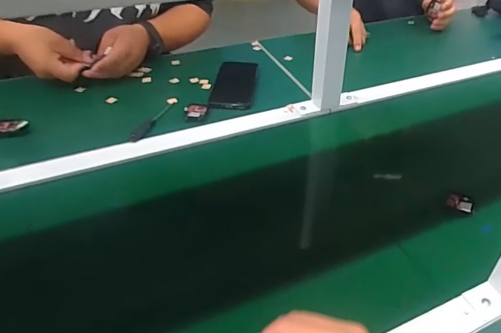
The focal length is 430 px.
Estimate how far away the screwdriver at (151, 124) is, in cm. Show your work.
Edges: (174, 100), (134, 142)
Real size parallel to the image plane: about 9.6 cm
Size in the image = sqrt((174 - 134)^2 + (142 - 100)^2) = 58 px
Depth = focal length * real size / size in the image = 430 * 9.6 / 58 = 71.2 cm
